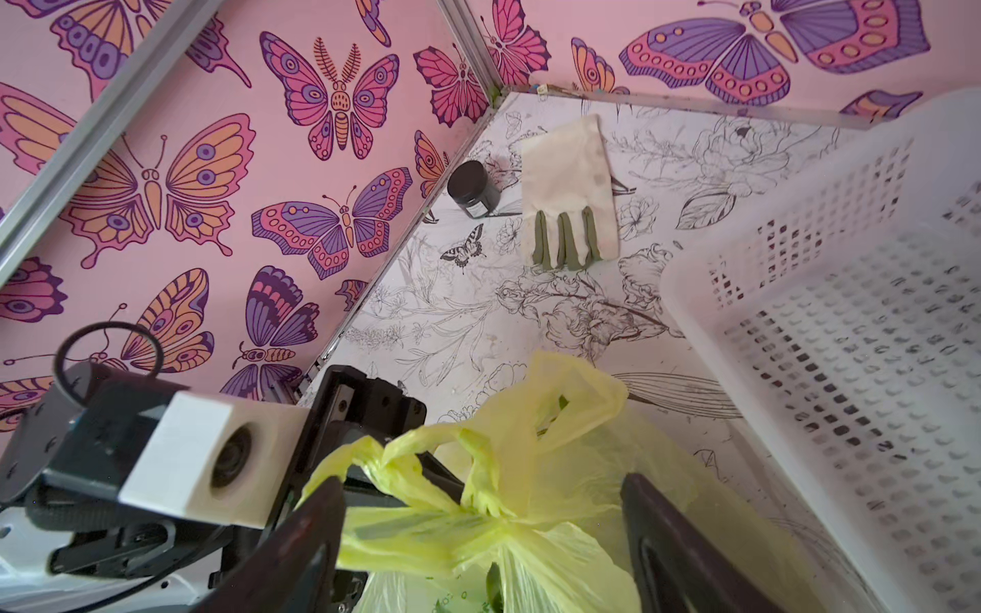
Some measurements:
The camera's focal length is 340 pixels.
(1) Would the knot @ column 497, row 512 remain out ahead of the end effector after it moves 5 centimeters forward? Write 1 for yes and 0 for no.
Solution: 0
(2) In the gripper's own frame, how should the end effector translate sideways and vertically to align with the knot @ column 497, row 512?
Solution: 0.5 centimeters right and 4.2 centimeters down
